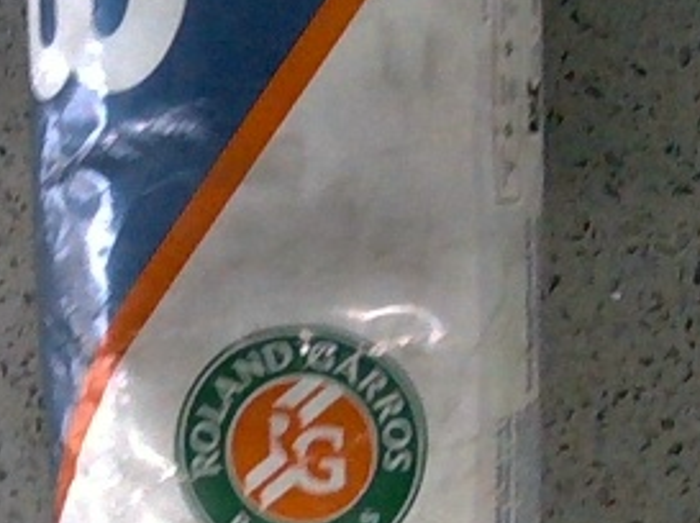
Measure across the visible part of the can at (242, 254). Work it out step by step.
Actual size ~ 6.0 cm
Opposite edges: (40, 256), (534, 253)
Size in pixels = sqrt((534 - 40)**2 + (256 - 253)**2) = 494 px
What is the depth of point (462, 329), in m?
0.116
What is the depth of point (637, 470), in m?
0.183
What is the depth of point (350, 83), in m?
0.111
